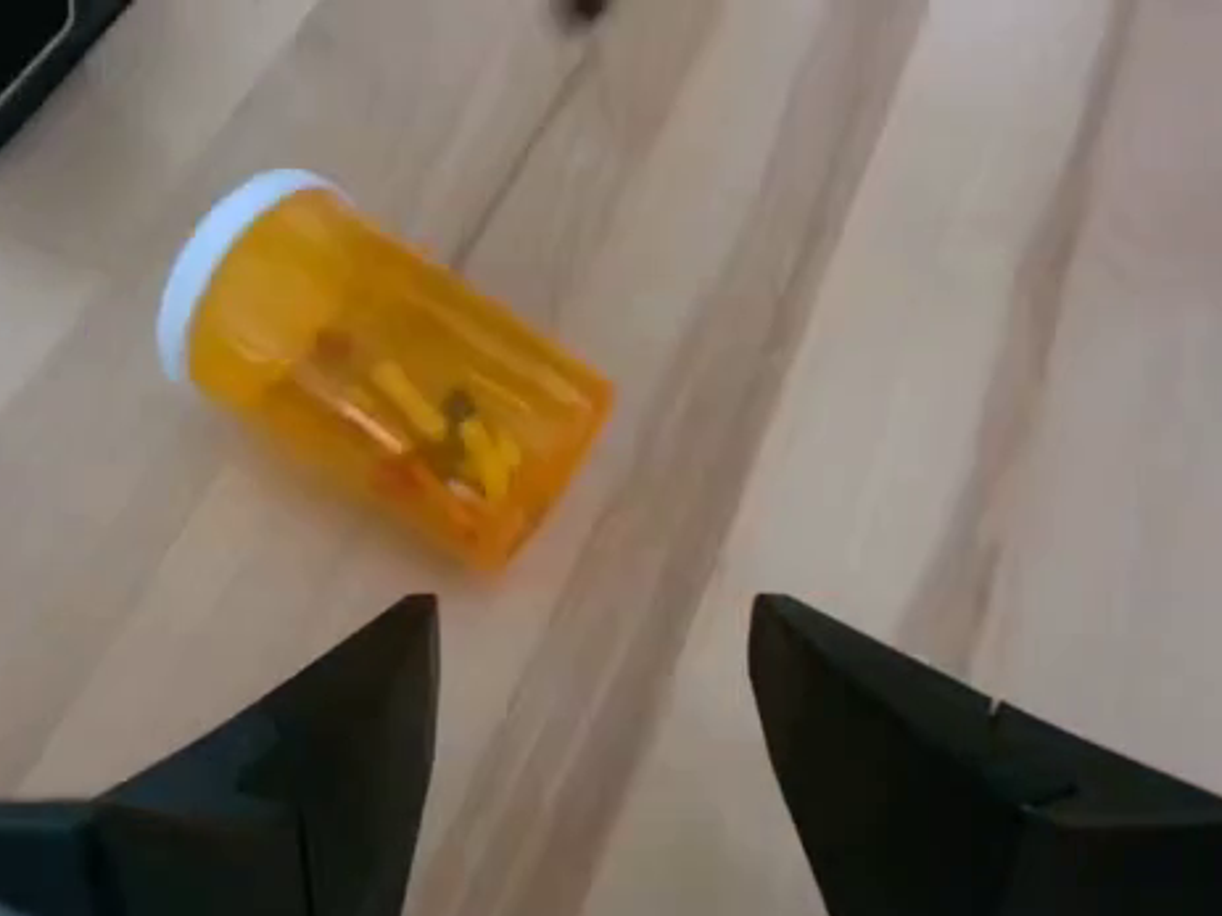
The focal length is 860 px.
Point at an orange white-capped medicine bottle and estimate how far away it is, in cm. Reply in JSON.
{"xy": [323, 331], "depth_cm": 14.2}
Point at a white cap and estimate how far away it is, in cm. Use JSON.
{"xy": [257, 196], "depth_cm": 13.8}
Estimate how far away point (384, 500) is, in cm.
14.6
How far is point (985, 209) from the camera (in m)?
0.19
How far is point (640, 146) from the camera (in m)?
0.20
